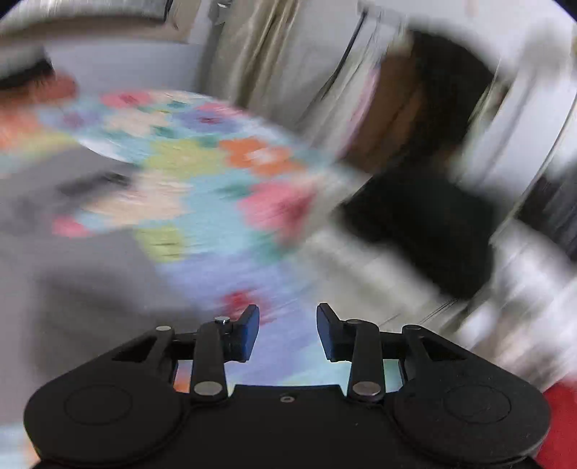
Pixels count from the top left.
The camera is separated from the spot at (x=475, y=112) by 52cm.
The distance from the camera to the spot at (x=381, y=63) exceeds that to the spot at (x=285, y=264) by 31cm.
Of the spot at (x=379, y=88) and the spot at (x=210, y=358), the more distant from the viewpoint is the spot at (x=379, y=88).
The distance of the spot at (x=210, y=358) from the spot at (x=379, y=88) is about 81cm.
